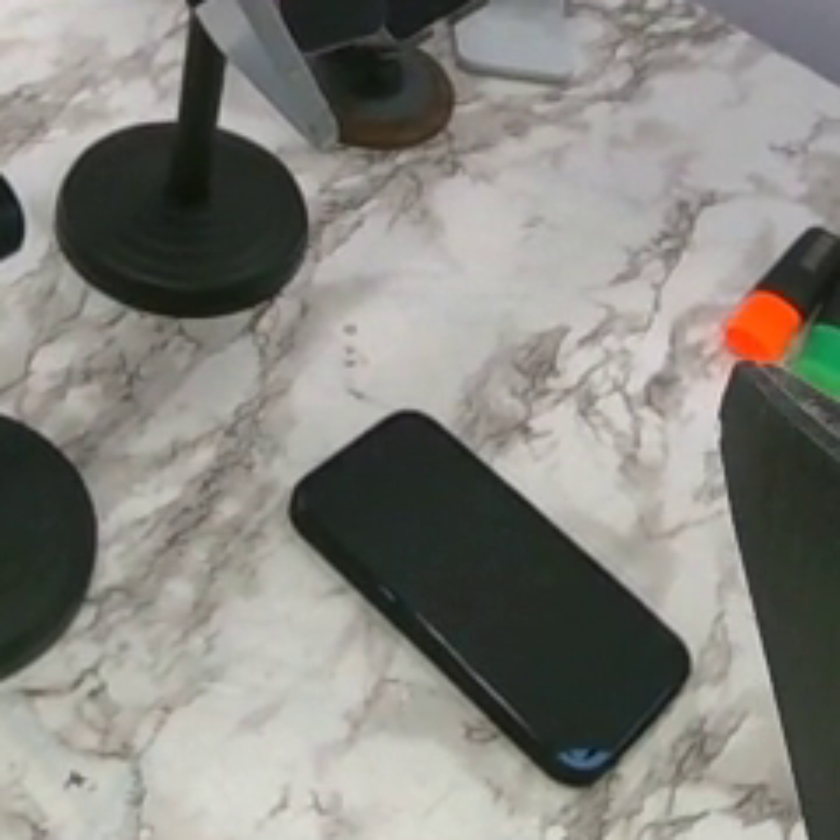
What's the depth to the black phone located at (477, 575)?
50 cm.

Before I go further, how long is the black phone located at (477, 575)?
15 cm.

